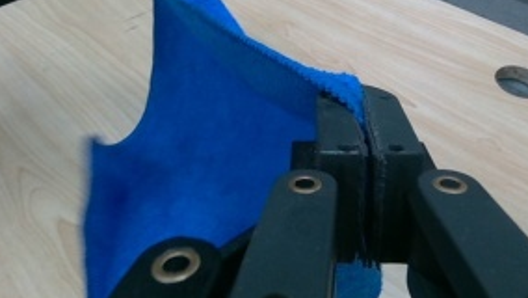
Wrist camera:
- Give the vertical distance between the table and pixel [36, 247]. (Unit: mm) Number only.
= 0
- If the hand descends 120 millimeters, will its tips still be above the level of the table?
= yes
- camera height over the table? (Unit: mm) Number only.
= 283
